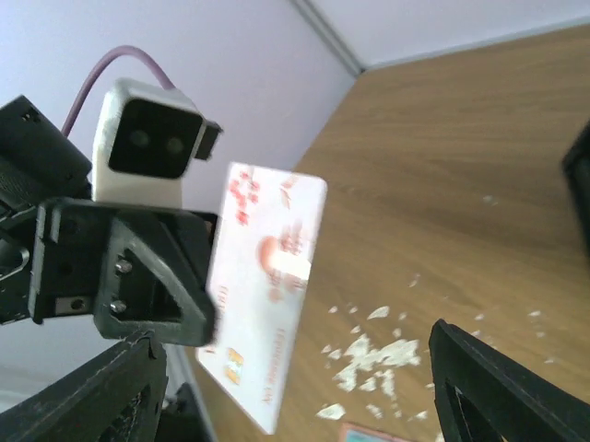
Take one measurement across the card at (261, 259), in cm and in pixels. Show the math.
Real size ≈ 8.3 cm
Endpoints: (234, 399), (279, 170)
Apparent size = √((279 − 234)² + (399 − 170)²) = 233 px
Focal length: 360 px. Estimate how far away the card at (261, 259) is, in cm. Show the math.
Depth = focal length × real size ÷ apparent size = 360 × 8.3 ÷ 233 = 12.8 cm
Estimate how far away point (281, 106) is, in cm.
80.0
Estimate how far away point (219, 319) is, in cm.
14.0
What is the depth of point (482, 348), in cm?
7.4
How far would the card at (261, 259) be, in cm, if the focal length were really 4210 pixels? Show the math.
Depth = focal length × real size ÷ apparent size = 4210 × 8.3 ÷ 233 = 150.0 cm
